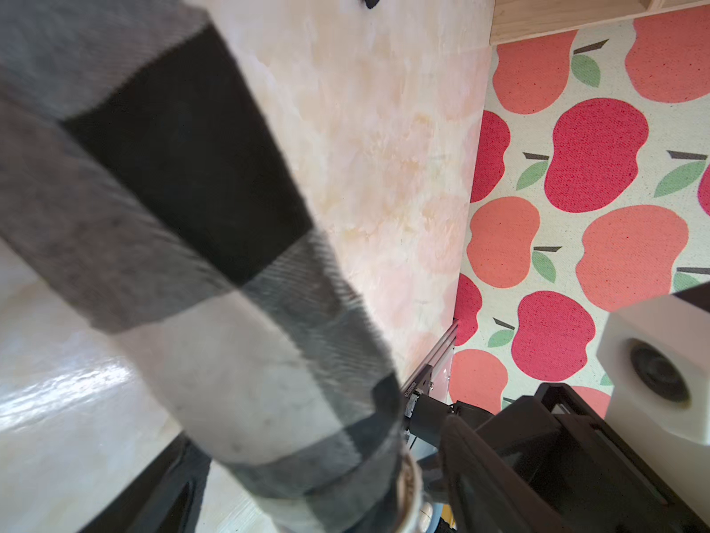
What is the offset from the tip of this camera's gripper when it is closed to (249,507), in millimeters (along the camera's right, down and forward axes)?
(-70, 116, 120)

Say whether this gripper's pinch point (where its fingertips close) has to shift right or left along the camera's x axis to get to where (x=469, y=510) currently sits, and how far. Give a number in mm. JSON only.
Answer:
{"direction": "right", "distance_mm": 39}

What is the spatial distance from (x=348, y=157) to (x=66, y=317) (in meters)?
0.20

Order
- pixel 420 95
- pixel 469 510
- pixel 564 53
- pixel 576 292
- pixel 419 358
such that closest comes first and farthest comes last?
pixel 469 510
pixel 420 95
pixel 419 358
pixel 564 53
pixel 576 292

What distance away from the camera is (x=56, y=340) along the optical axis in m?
0.10

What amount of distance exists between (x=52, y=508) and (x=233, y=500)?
11.1 cm

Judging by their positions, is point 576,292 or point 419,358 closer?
point 419,358

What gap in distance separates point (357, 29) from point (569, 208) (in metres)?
0.56

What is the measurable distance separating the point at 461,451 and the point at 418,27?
346 mm

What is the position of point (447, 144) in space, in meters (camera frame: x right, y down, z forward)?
(0.130, -0.164, 0.438)

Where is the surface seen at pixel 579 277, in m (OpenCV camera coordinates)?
(0.431, 0.020, 0.617)

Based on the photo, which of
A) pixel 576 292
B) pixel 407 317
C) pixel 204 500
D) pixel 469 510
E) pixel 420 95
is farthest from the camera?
pixel 576 292

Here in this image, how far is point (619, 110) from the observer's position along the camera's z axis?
0.54 m

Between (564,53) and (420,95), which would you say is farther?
(564,53)

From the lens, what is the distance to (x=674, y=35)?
489 millimetres

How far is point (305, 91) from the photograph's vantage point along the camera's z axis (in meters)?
0.19

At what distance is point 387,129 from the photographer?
28.7 centimetres

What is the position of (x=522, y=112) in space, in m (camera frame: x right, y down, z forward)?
(0.320, -0.280, 0.603)

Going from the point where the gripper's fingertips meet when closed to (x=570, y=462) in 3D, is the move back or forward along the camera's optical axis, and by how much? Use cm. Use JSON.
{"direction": "forward", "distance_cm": 4.7}

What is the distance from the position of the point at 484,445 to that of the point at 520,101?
68.2 centimetres

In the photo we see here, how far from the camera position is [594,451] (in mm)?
135

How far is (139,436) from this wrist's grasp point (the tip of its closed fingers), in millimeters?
109

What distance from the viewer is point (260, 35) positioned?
155 mm

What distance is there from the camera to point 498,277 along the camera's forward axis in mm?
691

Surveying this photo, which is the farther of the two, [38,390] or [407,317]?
[407,317]

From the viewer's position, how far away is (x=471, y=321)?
0.74 m

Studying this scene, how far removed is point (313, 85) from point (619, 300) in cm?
67.3
